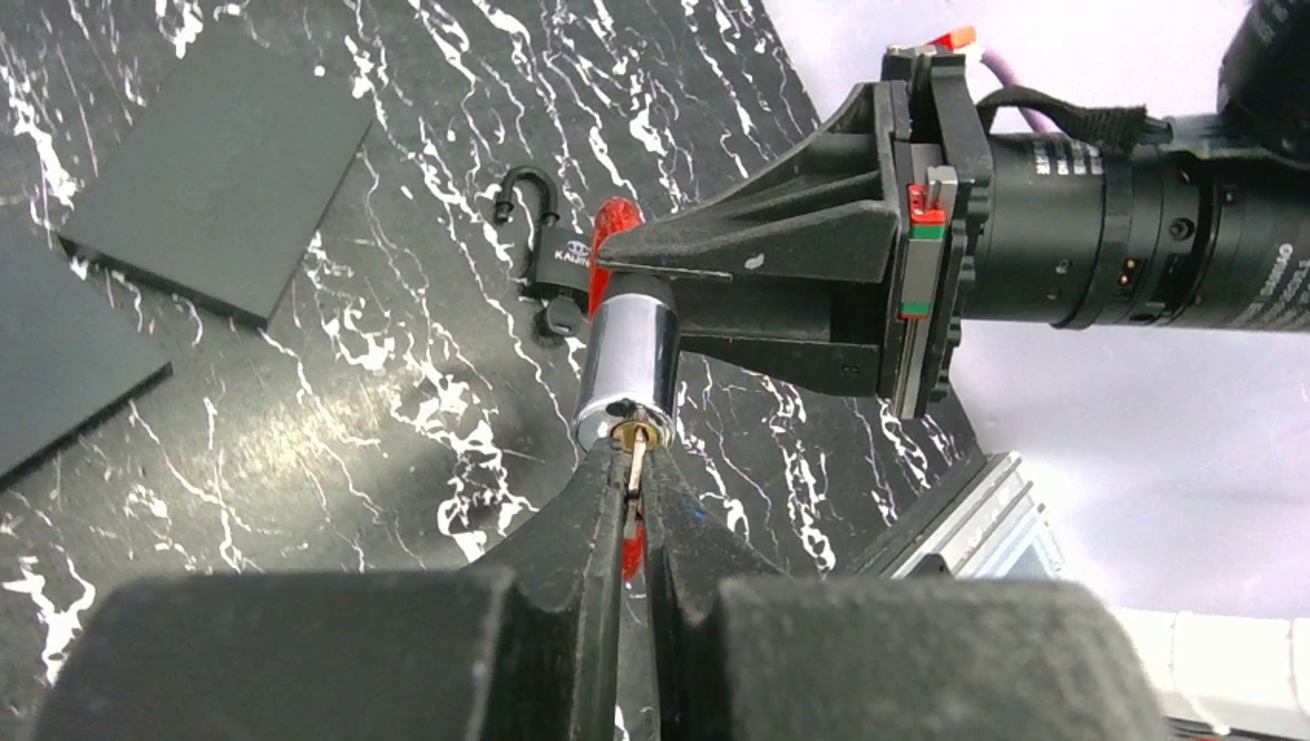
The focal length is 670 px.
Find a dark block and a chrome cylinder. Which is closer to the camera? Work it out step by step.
Dark block: at (198, 212), depth ≈ 35.8 cm
Chrome cylinder: at (629, 371), depth ≈ 16.1 cm
Compare the depths: 16.1 < 35.8
Closer: chrome cylinder
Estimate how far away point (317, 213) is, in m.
0.391
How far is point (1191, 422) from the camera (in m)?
0.595
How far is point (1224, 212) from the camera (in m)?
0.167
